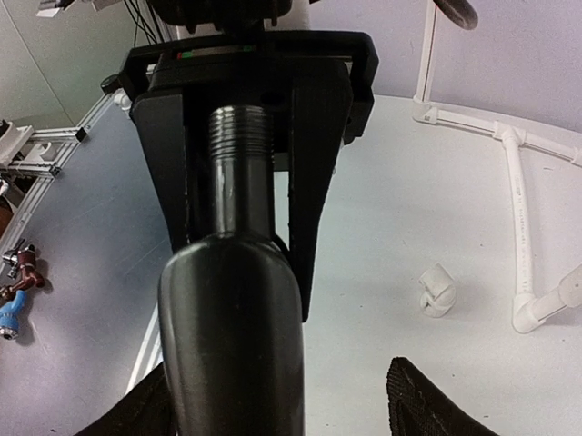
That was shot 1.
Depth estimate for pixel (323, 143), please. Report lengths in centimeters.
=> 9.4 centimetres.
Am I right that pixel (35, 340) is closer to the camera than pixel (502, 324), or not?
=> No.
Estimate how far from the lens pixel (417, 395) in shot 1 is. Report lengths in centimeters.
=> 6.9 centimetres.
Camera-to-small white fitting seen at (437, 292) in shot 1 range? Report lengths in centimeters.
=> 30.8 centimetres.
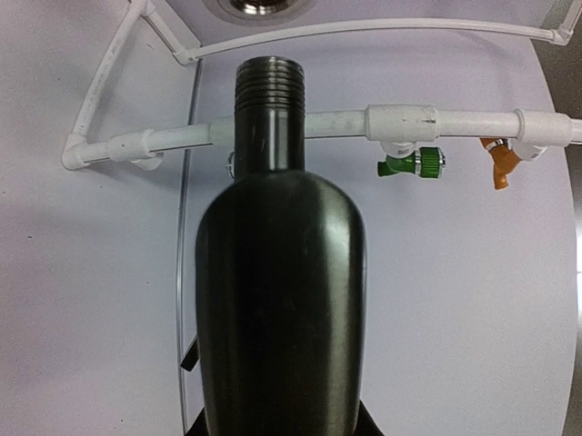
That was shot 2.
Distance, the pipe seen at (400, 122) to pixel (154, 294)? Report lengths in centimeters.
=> 54.0 centimetres.
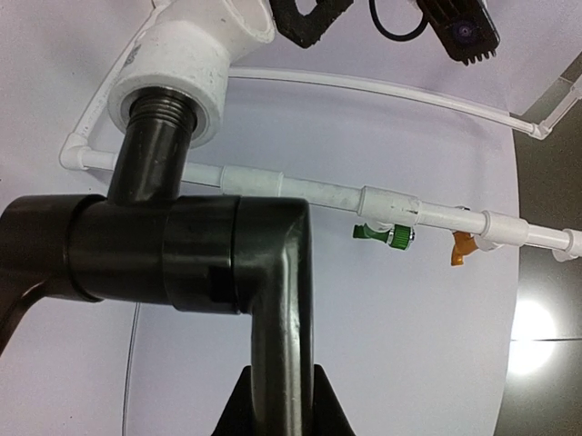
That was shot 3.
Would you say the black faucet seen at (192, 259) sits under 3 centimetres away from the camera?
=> No.
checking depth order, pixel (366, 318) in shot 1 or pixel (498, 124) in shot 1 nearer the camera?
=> Pixel (366, 318) in shot 1.
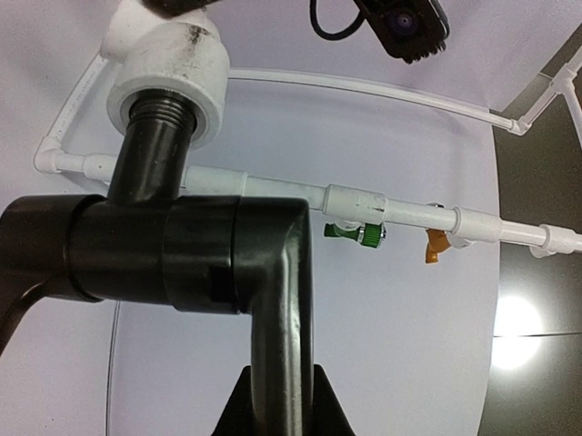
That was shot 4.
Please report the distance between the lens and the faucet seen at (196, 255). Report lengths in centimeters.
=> 6.0 centimetres.
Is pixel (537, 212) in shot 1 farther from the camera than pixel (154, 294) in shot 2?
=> No.
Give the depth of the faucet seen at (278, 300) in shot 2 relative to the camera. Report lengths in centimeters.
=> 4.9 centimetres.
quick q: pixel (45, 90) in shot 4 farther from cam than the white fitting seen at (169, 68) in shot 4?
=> Yes.
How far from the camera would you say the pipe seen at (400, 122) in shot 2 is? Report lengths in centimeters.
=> 24.6 centimetres.
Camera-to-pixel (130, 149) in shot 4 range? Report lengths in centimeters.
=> 7.3 centimetres.
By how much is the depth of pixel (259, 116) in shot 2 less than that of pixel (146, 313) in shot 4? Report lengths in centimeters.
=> 58.0 centimetres.
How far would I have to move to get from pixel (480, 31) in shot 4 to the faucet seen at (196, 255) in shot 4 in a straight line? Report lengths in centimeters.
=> 79.0 centimetres.
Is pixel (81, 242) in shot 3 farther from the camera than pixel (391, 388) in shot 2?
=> No.
